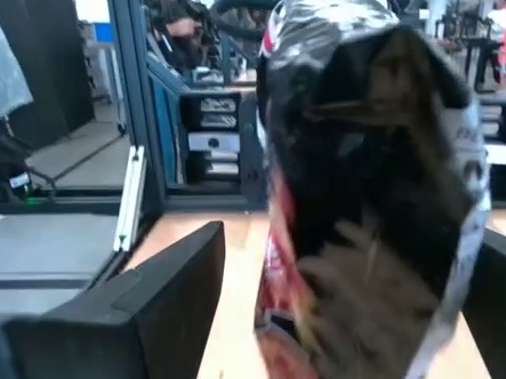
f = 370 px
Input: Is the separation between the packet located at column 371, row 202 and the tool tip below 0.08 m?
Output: Yes
